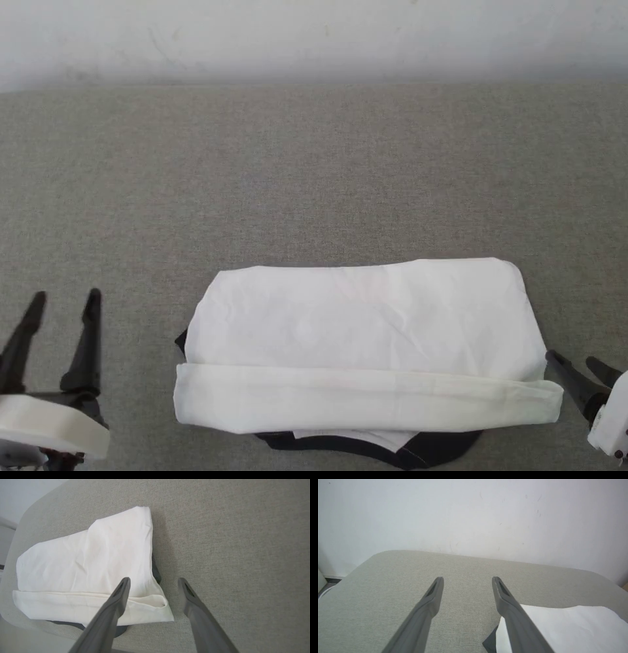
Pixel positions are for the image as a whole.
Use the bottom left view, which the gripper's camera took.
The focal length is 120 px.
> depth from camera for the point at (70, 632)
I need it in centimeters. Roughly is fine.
23cm
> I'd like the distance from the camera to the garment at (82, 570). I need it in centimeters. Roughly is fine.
20cm
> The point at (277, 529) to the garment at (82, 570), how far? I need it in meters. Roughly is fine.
0.27m
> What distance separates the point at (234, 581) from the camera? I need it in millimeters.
138mm
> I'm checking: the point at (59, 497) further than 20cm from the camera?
Yes
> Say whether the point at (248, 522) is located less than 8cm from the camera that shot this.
No
